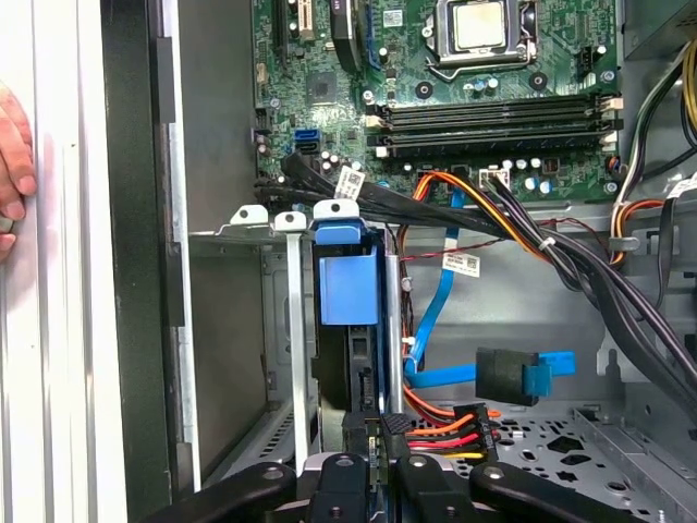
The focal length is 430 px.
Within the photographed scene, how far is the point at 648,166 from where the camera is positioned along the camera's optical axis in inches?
11.37

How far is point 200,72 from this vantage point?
214mm

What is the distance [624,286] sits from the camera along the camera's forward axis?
21.8cm

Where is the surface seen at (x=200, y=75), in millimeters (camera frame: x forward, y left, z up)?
(214, 73, 96)

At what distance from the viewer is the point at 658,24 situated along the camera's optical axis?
0.26 m

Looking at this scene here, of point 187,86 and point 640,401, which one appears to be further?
point 640,401

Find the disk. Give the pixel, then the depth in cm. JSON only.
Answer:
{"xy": [351, 365], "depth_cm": 17.4}

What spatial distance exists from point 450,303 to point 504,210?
9.4 cm

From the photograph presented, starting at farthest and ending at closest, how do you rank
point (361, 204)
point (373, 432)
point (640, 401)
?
point (640, 401) > point (361, 204) > point (373, 432)

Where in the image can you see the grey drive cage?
(285,328)

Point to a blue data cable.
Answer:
(523,376)

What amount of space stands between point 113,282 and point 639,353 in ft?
0.72

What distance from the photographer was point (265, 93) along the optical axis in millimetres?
314

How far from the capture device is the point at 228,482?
0.316 feet

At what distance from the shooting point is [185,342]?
0.17 m

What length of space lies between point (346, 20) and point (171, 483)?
0.24 m

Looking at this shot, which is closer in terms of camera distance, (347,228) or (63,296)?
(347,228)

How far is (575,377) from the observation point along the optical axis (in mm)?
311

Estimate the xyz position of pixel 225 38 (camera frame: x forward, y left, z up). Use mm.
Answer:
(260, 73, 139)

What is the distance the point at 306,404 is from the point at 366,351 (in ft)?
0.11
